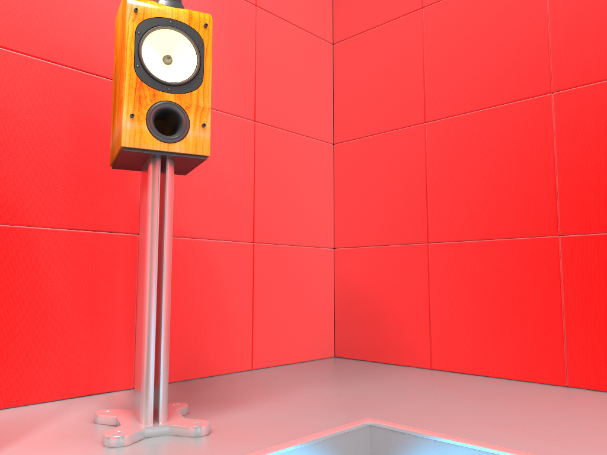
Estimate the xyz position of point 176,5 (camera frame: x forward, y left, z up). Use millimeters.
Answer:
(1267, 307, 537)

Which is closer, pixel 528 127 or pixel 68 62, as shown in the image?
pixel 68 62

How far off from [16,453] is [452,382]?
4.36 ft

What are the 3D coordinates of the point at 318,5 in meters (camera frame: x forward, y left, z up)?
(2.51, -0.07, 1.06)

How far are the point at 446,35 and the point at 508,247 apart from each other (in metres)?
0.90

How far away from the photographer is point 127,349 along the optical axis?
5.54ft

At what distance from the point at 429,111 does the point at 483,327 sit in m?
0.89

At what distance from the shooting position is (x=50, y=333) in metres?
1.52

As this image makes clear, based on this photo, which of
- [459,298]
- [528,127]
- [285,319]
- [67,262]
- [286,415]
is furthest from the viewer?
[285,319]

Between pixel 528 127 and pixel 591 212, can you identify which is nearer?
pixel 591 212

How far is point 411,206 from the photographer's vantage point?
2193 mm

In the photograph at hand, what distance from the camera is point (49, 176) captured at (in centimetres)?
155

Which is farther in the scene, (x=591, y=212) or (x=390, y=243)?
(x=390, y=243)

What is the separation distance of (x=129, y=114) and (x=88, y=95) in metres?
0.58

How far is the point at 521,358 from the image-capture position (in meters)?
1.83

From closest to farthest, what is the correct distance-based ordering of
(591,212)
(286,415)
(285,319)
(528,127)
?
(286,415)
(591,212)
(528,127)
(285,319)

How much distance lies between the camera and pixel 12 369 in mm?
1443

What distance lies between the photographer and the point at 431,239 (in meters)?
2.12

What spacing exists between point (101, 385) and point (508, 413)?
1.18 m

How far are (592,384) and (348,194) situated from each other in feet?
4.03

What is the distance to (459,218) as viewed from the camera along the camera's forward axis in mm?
2039

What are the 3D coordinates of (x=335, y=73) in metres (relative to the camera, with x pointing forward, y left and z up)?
(2.54, -0.15, 0.74)

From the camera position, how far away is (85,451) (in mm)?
1067
